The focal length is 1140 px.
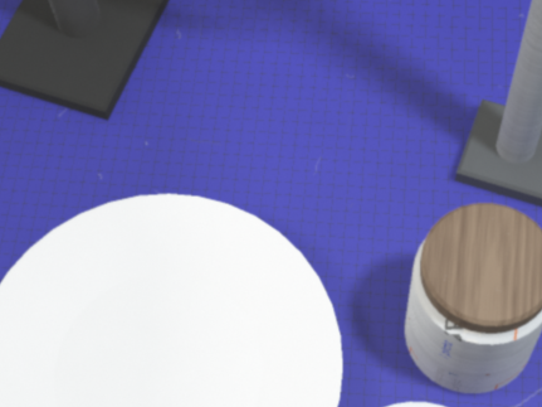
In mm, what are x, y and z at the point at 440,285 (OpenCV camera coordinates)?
(84, 40, 566)

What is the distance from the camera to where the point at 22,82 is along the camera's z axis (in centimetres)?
74.4

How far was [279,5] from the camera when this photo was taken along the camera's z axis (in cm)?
77.9

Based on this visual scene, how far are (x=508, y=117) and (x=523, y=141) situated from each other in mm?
21

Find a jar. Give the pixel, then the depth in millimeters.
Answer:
(479, 296), 562 millimeters

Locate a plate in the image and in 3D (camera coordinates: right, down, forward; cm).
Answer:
(156, 357), at (-6.7, 9.0, 66.5)

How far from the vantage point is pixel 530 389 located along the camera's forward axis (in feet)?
2.131

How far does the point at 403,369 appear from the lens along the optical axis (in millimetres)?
659

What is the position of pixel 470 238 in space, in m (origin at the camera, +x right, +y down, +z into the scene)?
(0.101, 0.018, 0.577)

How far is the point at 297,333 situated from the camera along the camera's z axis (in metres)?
0.658

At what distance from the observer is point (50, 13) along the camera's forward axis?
30.24 inches

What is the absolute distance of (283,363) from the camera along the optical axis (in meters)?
0.655

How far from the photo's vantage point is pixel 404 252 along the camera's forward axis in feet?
2.269
